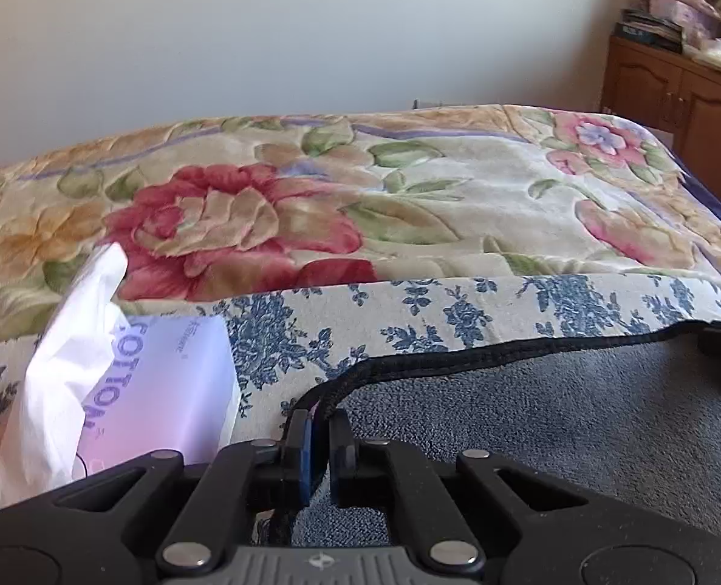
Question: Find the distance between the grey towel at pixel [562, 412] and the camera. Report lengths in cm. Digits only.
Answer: 19.3

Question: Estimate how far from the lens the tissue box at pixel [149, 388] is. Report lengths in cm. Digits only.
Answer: 14.5

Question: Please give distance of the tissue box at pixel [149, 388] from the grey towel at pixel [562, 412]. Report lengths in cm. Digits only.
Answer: 17.8

